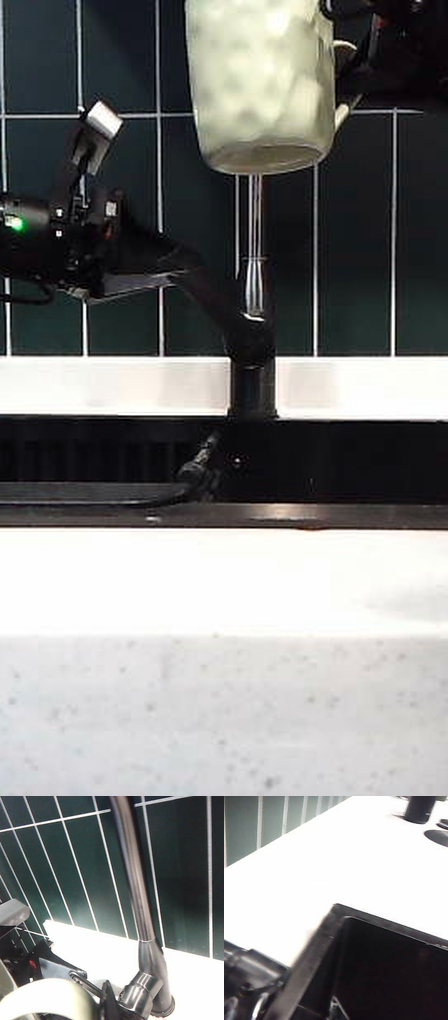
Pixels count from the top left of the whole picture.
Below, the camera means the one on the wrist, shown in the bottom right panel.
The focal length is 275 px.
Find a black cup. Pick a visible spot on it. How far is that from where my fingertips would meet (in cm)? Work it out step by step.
Where the fingertips would meet: pixel (283, 1009), depth ≈ 9.5 cm
Black cup: pixel (421, 802), depth ≈ 82.3 cm
Forward = object depth − fingertip depth = 82.3 − 9.5 = 72.8 cm
Right of the fingertips ≈ 33.7 cm
Down from the fingertips ≈ -32.4 cm
Total distance = √(forward² + right² + down²) = √(72.8² + 33.7² + (-32.4)²) = 86.5 cm
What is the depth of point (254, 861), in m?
0.38
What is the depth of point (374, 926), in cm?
36.9
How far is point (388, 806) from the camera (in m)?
1.02
